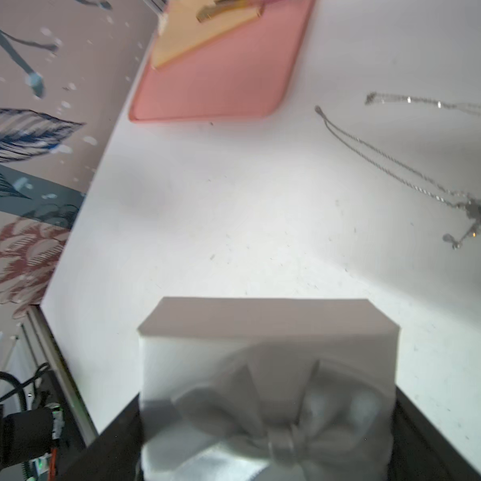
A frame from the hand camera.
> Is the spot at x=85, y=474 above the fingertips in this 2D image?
no
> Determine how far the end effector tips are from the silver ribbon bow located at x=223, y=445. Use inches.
1.0
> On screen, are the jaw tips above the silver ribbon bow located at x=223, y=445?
yes
